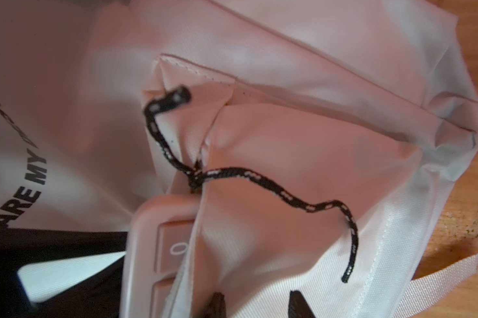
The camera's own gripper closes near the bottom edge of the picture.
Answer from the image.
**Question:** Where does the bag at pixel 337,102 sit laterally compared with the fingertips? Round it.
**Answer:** right 5 centimeters

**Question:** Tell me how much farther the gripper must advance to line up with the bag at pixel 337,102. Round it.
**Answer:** roughly 8 centimeters

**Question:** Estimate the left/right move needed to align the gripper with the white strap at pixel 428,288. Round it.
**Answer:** right 14 centimeters

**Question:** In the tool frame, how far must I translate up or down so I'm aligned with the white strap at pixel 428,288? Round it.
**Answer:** down 6 centimeters

